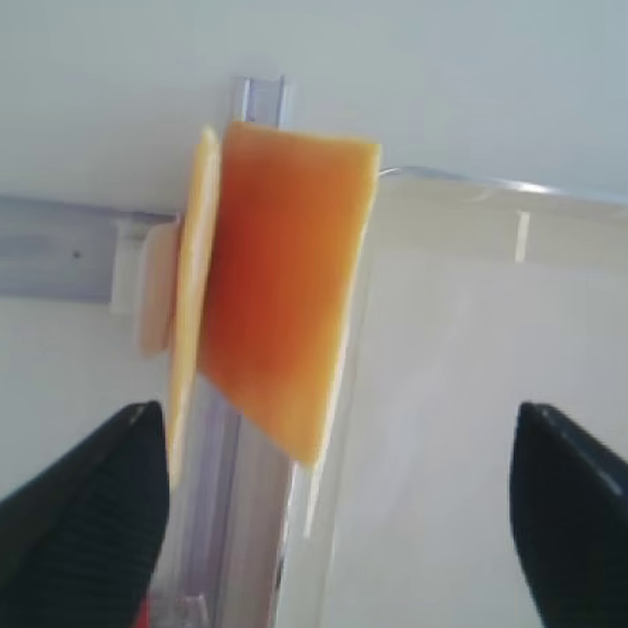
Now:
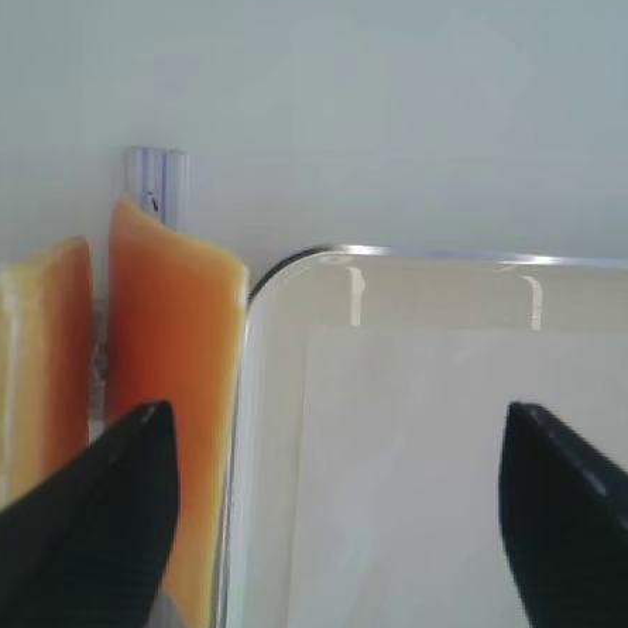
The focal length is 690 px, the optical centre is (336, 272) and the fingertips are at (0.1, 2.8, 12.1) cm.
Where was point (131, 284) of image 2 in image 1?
[246, 192]
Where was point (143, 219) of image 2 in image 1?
[266, 130]
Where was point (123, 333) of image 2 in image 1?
[230, 237]
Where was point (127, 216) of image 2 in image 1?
[246, 132]
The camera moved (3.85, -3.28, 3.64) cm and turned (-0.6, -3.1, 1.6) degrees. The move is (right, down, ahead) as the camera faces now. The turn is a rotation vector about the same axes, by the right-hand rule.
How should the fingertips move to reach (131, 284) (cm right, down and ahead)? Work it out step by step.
Match in image 1: (246, 192)
Lens distortion: small
Corrected for the turn = (246, 192) rotated by (0.6, 3.1, -1.6) degrees = (281, 187)
Shift in x = 281 - 131 = 150 px
Pixels from centre = 281 - 336 = -55 px
Depth = (focal length * move right - pixels from centre * move ahead) / shift = (690 * 3.85 - (-55) * 3.64) / 150 = (2656.5 - (-200.2)) / 150 = 2856.7 / 150 = 19.0 cm
Right of the camera = (x - centre x) * depth / focal length = (131 - 336) * 19.0 / 690 = -5.6 cm
Down from the camera = (y - centre y) * depth / focal length = (284 - 272) * 19.0 / 690 = 0.3 cm
From the fingertips = (right, down, depth) - fingertips = (-5.6, 0.3, 19.0) - (0.1, 2.8, 12.1) = (-5.7, -2.5, 6.9) cm
Between the fingers? no
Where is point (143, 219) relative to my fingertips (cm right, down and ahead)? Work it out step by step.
Match in image 1: (266, 130)
Lens distortion: small
Corrected for the turn = (266, 130) rotated by (0.6, 3.1, -1.6) degrees = (299, 125)
Shift in x = 299 - 143 = 156 px
Pixels from centre = 299 - 336 = -37 px
Depth = (focal length * move right - pixels from centre * move ahead) / shift = (690 * 3.85 - (-37) * 3.64) / 156 = (2656.5 - (-134.68)) / 156 = 2791.18 / 156 = 17.9 cm
Right of the camera = (x - centre x) * depth / focal length = (143 - 336) * 17.9 / 690 = -5.0 cm
Down from the camera = (y - centre y) * depth / focal length = (219 - 272) * 17.9 / 690 = -1.4 cm
From the fingertips = (right, down, depth) - fingertips = (-5.0, -1.4, 17.9) - (0.1, 2.8, 12.1) = (-5.1, -4.2, 5.8) cm
Between the fingers? no
